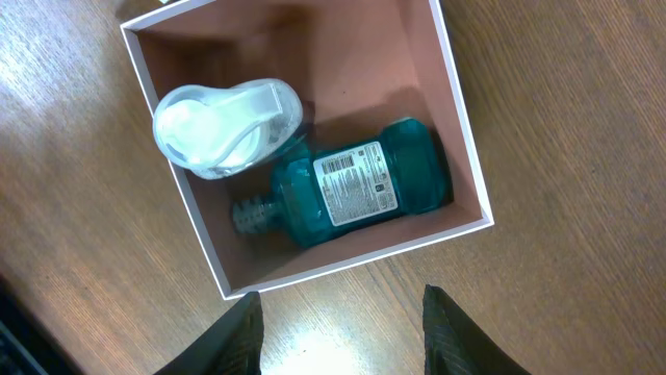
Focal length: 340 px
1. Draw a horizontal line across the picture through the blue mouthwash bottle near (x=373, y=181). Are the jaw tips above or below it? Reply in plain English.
The jaw tips appear below the blue mouthwash bottle near (x=373, y=181) in the picture.
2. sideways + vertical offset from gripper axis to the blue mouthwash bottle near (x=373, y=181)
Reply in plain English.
The alignment correction needed for the blue mouthwash bottle near (x=373, y=181) in the gripper's frame is 3.3 centimetres to the right and 3.8 centimetres down.
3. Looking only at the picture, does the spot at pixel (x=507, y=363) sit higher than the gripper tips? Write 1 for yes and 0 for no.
0.
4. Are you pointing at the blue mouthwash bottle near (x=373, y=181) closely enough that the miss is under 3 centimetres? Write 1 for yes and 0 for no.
0
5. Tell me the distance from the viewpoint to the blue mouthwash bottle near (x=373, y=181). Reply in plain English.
The blue mouthwash bottle near (x=373, y=181) is at a depth of 27.0 centimetres.
